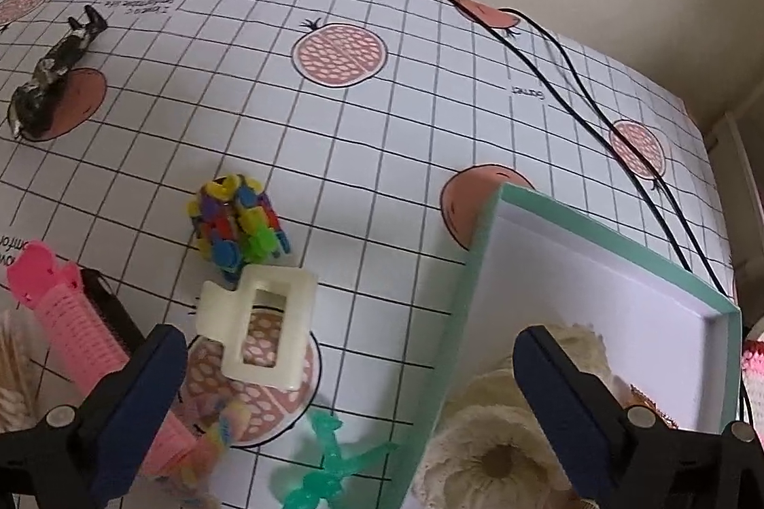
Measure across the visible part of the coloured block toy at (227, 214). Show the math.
Actual size ≈ 4.3 cm
Edges: (209, 181), (256, 264)
Size in pixels = √((256 − 209)² + (264 − 181)²) = 95 px
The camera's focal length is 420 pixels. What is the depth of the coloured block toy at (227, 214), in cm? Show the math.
Distance = focal length × actual size / size in pixels = 420 × 4.3 / 95 = 19.0 cm
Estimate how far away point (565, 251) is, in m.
0.231
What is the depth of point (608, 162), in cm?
27.6
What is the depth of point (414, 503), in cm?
16.1
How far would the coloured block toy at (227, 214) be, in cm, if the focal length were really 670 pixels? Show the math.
Distance = focal length × actual size / size in pixels = 670 × 4.3 / 95 = 30.3 cm
